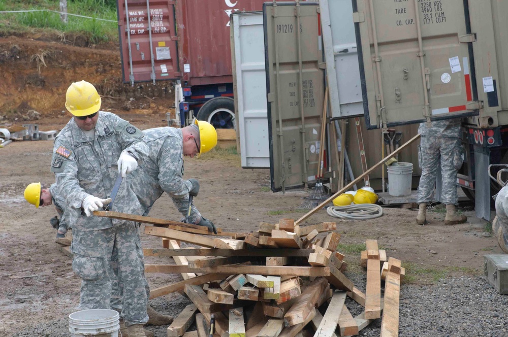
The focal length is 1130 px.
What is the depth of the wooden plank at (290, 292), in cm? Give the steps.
Opposite edges: (299, 278), (277, 303)
Physical span ≈ 25.3 cm
Span in pixels = √((299 - 277)² + (303 - 278)²) = 33 px
Depth = focal length · physical span / span in pixels = 1130 · 25.3 / 33 = 866.3 cm
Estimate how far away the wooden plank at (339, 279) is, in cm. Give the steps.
Opposite edges: (328, 266), (352, 289)
Physical span ≈ 27.9 cm
Span in pixels = √((352 - 328)² + (289 - 266)²) = 33 px
Depth = focal length · physical span / span in pixels = 1130 · 27.9 / 33 = 955.4 cm
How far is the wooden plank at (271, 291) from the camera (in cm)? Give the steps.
Opposite edges: (272, 276), (272, 299)
Physical span ≈ 16.9 cm
Span in pixels = 299 - 276 = 23 px
Depth = focal length · physical span / span in pixels = 1130 · 16.9 / 23 = 830.3 cm
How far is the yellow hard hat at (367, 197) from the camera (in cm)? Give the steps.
Opposite edges: (353, 197), (378, 197)
Physical span ≈ 36.9 cm
Span in pixels = 378 - 353 = 25 px
Depth = focal length · physical span / span in pixels = 1130 · 36.9 / 25 = 1667.9 cm
